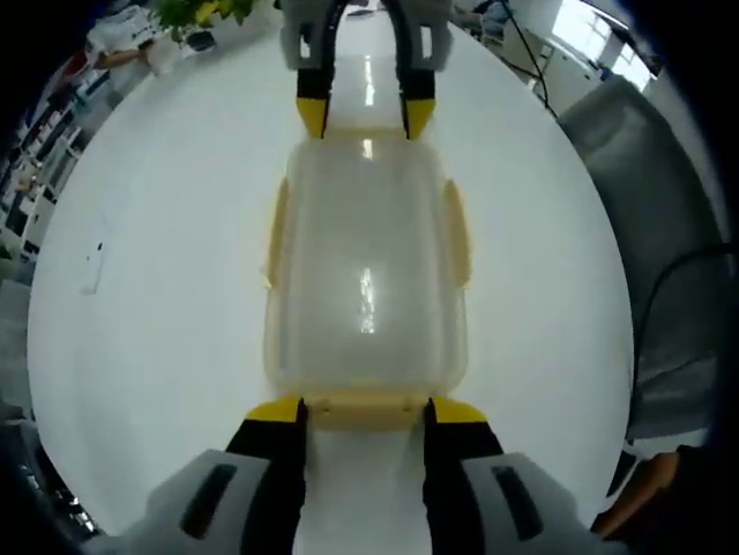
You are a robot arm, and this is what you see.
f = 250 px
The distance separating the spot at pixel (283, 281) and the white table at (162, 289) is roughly 109 mm.
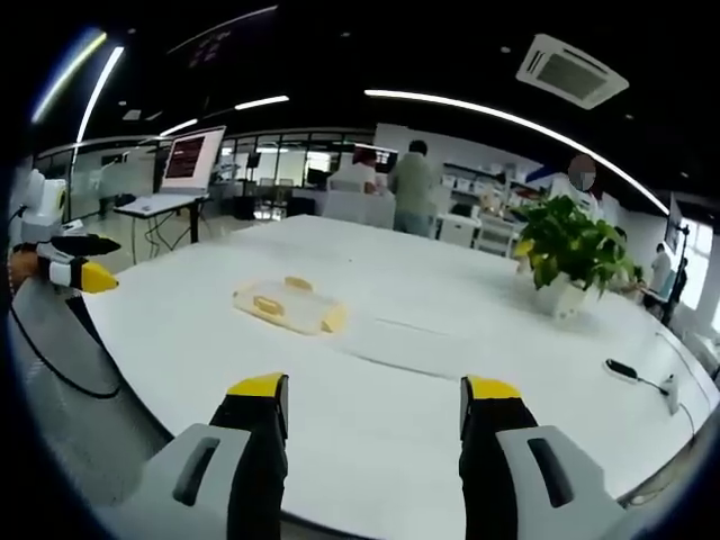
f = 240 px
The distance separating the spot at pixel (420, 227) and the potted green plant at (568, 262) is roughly 2240 mm.
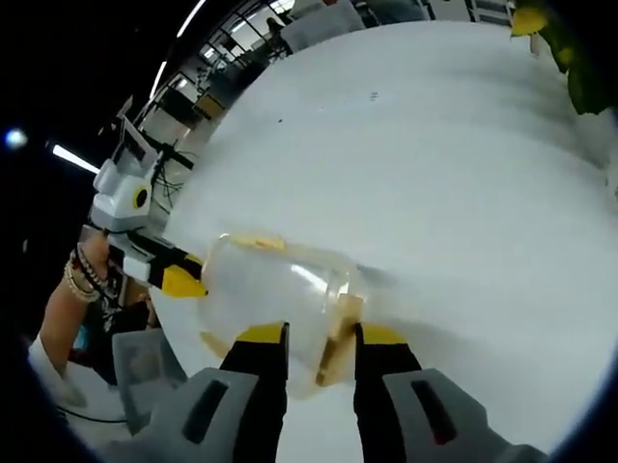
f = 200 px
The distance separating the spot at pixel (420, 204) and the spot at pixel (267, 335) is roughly 176 mm.
